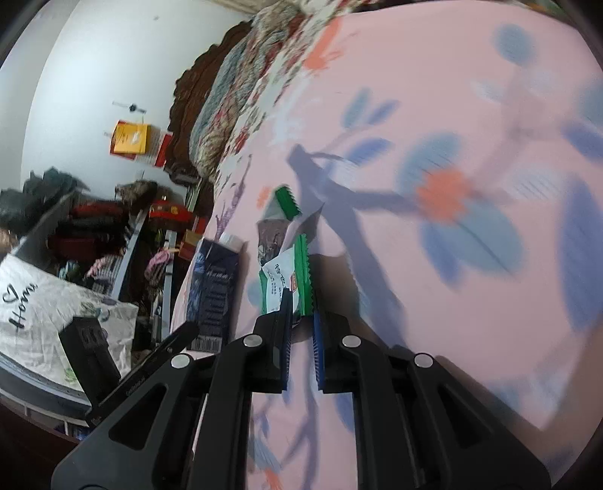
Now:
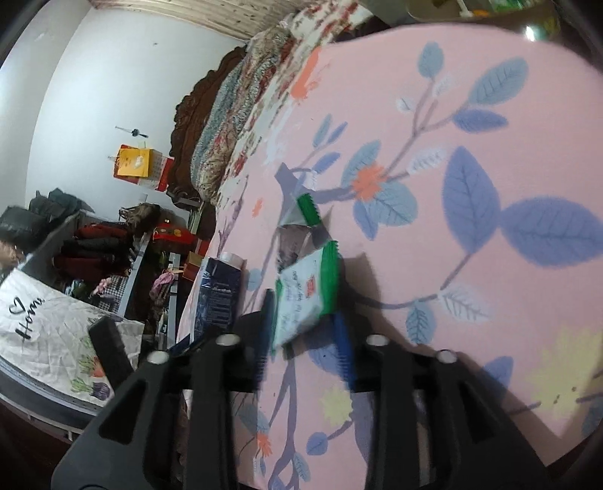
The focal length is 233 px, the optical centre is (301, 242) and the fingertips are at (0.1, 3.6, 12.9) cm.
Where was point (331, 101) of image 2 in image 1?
[365, 72]
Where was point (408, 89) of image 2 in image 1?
[488, 72]
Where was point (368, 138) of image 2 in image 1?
[435, 126]
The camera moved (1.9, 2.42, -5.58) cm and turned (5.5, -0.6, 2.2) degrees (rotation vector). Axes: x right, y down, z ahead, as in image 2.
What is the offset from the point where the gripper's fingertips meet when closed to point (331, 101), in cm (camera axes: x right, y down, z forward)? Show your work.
In image 1: (365, 72)
Lens distortion: too large to triangulate
Depth ≈ 22.6 cm
Right of the camera ≈ 3.4 cm
Down from the camera ≈ -16.0 cm
Offset = (right, down, depth) - fingertips = (3.4, -16.0, 22.6) - (0.1, 3.6, 12.9) = (3.3, -19.6, 9.7) cm
Is that point where the fingertips would close? no
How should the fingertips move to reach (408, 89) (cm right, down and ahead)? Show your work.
In image 1: (488, 72)
Lens distortion: too large to triangulate
Depth ≈ 12.6 cm
Right of the camera ≈ 7.6 cm
Down from the camera ≈ -10.9 cm
Offset = (right, down, depth) - fingertips = (7.6, -10.9, 12.6) - (0.1, 3.6, 12.9) = (7.5, -14.5, -0.3) cm
Is that point where the fingertips would close? no
